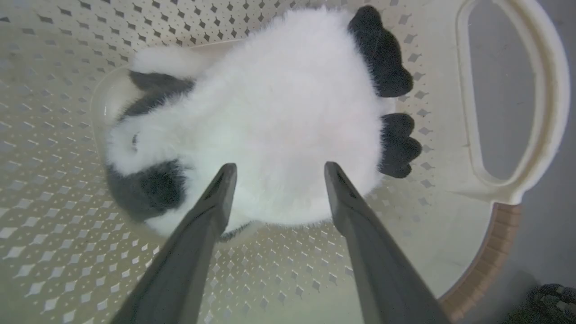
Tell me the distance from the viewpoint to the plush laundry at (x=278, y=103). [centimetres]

12.1 centimetres

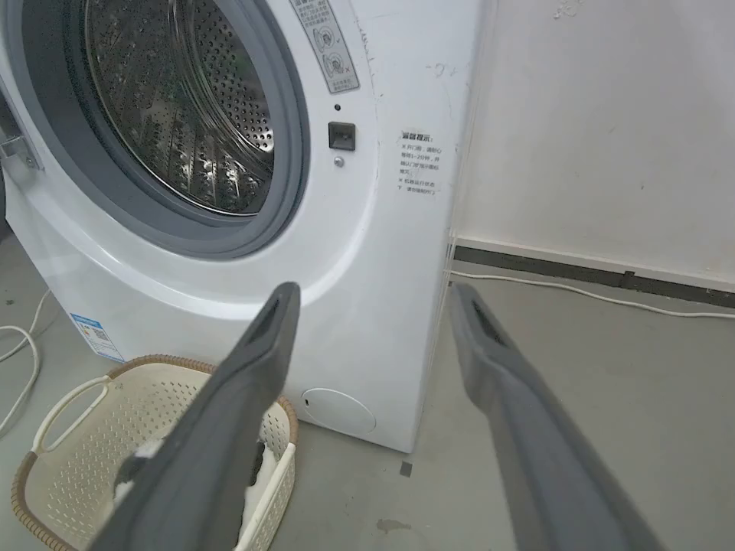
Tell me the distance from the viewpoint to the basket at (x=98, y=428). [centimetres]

51.0 centimetres

